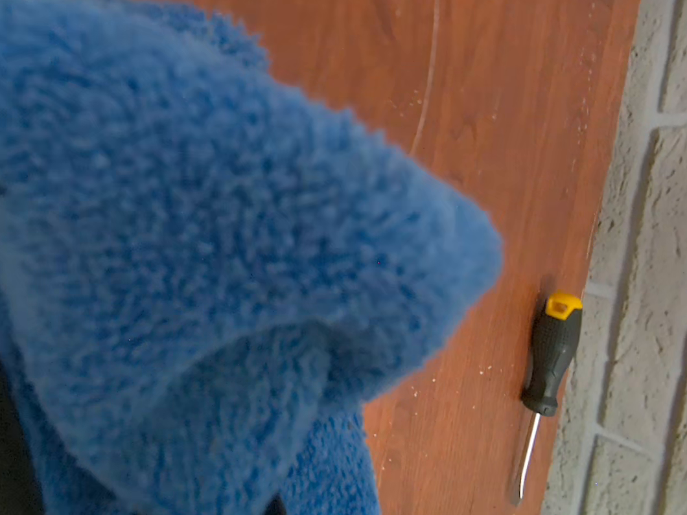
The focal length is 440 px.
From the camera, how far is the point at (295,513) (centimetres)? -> 8.9
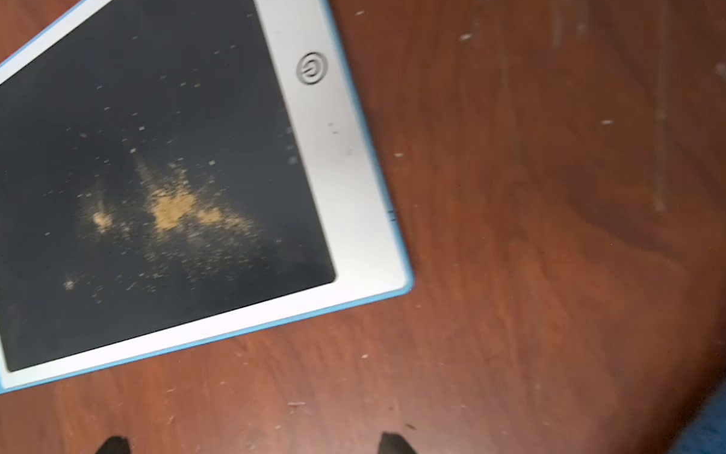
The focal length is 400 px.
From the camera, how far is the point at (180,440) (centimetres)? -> 19.7
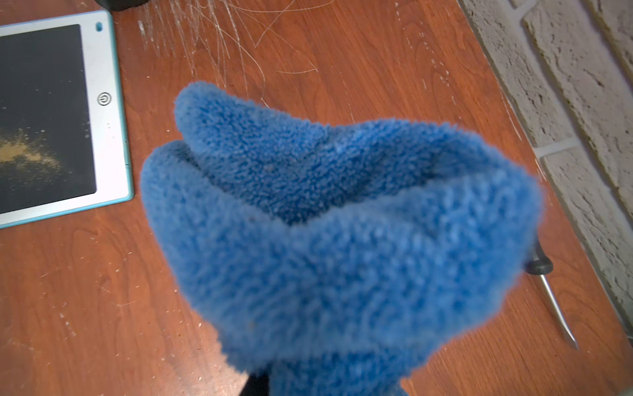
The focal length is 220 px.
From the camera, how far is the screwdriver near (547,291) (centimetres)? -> 21.8
